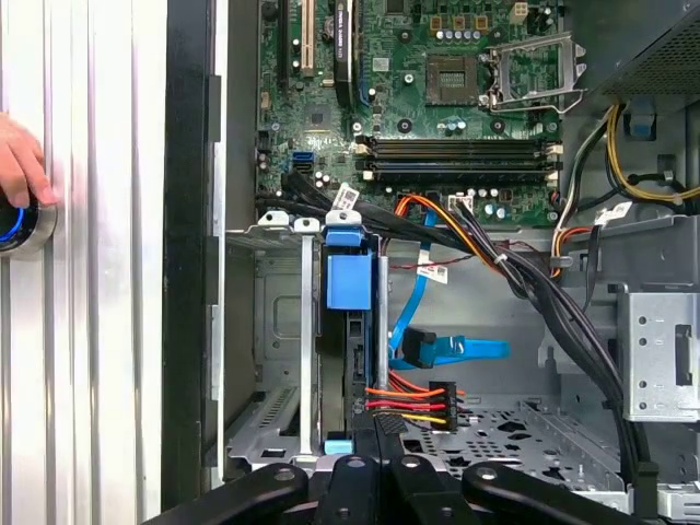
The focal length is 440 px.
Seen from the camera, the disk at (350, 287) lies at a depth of 8 inches.
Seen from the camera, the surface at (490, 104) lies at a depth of 14 inches.
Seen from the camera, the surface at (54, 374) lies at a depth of 15 inches.
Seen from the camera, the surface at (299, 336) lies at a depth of 14 inches.
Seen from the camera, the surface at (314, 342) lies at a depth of 9 inches.
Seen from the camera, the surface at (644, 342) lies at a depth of 8 inches.
